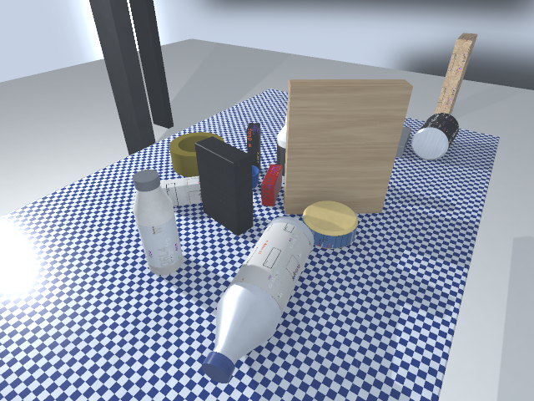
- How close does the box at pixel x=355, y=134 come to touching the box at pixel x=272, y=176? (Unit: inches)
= 0.6
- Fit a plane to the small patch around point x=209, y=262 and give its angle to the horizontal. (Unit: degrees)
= 0
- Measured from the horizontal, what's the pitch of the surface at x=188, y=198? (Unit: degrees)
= 90
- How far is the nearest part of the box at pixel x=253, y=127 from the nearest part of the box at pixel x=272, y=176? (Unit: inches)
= 1.6
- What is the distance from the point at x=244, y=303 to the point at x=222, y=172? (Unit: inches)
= 8.1
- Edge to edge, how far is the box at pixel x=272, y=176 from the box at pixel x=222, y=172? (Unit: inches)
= 2.0
